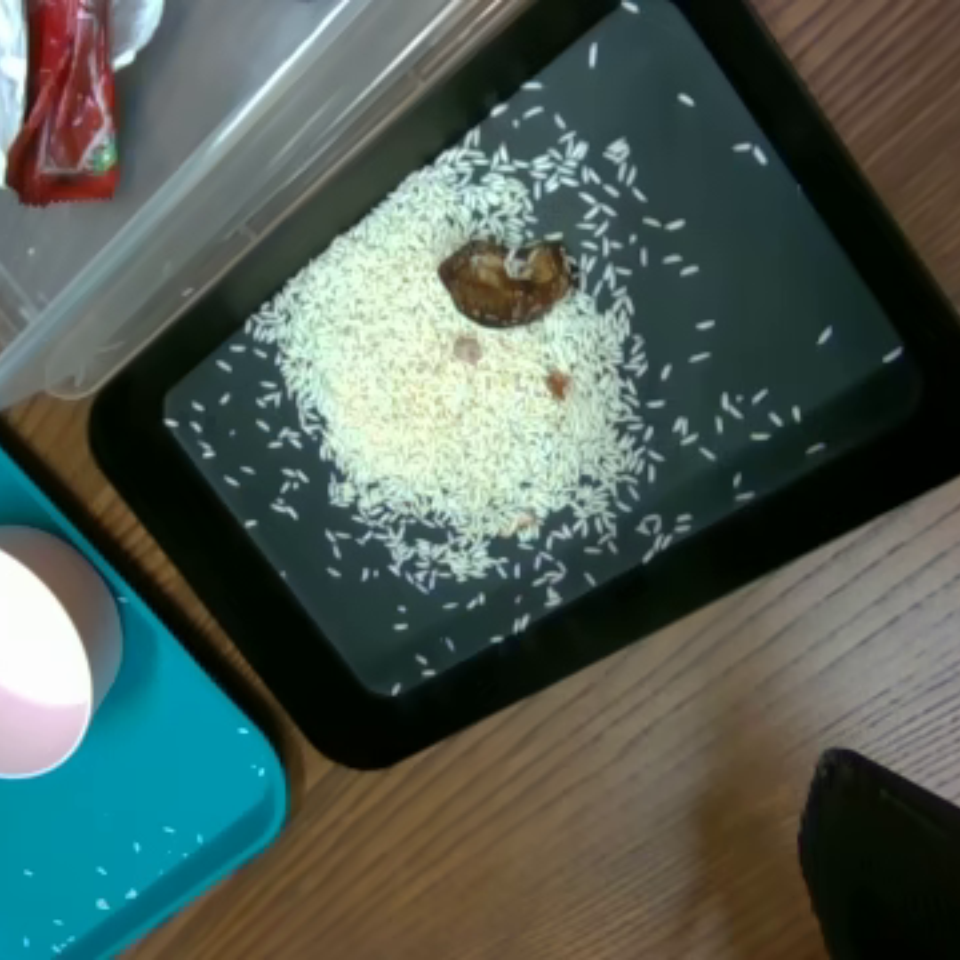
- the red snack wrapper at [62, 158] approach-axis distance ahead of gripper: 26.6 centimeters
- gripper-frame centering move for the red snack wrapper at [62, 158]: left: 12.1 centimeters, up: 4.6 centimeters
